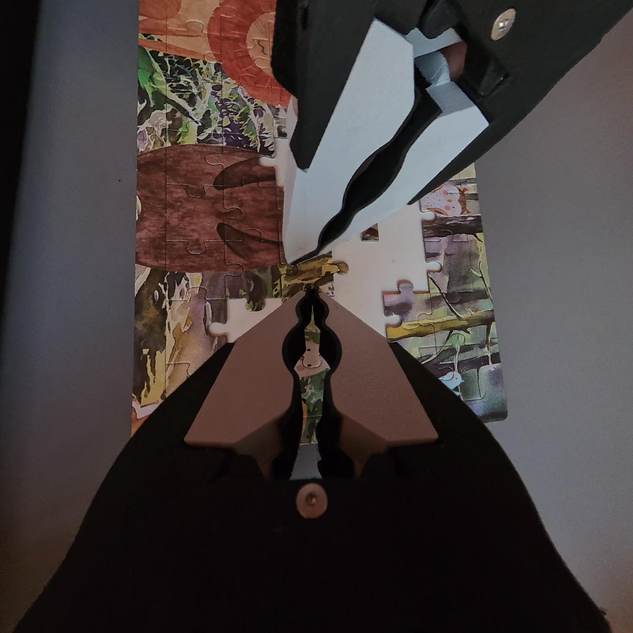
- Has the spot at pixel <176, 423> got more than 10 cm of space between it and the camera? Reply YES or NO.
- NO
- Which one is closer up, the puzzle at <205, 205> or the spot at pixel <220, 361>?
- the spot at pixel <220, 361>
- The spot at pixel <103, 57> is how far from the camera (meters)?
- 0.156 m
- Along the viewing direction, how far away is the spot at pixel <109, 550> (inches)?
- 1.9 in
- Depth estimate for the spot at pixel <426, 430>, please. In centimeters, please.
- 6.7 cm
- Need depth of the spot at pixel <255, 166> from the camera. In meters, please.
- 0.162 m
